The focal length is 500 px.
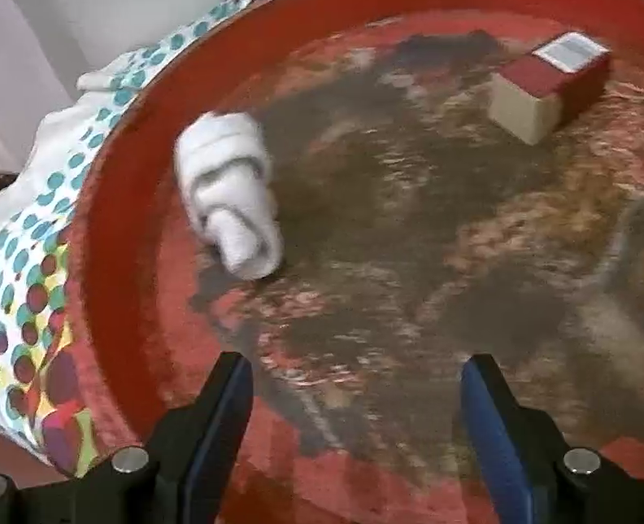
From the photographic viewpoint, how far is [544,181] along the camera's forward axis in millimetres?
198

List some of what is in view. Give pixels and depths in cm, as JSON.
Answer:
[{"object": "small dark red box", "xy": [555, 78], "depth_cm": 19.1}, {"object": "rolled white cloth", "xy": [228, 188], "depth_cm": 17.9}]

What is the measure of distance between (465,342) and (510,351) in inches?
0.64

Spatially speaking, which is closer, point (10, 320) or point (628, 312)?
point (628, 312)

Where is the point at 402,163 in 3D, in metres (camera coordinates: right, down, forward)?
(0.036, -0.044, 0.220)

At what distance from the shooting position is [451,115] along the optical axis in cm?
23.1

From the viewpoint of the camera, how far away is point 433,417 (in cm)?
15.6

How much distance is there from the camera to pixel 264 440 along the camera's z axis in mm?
163

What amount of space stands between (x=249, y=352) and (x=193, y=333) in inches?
1.02

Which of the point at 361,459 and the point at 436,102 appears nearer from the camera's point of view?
the point at 361,459

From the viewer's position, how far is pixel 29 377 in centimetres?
35.0

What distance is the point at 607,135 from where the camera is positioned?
0.668 feet

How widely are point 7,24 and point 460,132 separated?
847 millimetres

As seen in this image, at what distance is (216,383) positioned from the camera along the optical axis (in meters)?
0.104

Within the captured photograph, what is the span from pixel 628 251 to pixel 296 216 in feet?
0.459

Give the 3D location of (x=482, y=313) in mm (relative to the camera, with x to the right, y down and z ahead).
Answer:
(57, 19, 173)

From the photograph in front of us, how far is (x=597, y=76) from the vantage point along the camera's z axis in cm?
20.0

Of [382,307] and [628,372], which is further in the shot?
[382,307]
